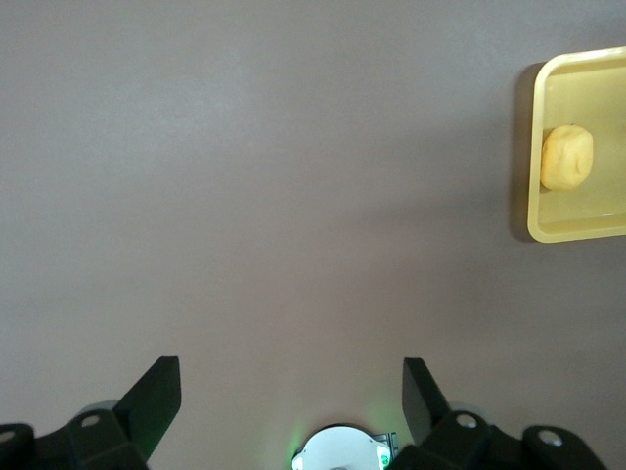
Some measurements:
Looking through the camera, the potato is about 0.520 metres away.
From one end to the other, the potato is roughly 0.090 metres.
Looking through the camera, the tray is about 0.575 metres away.
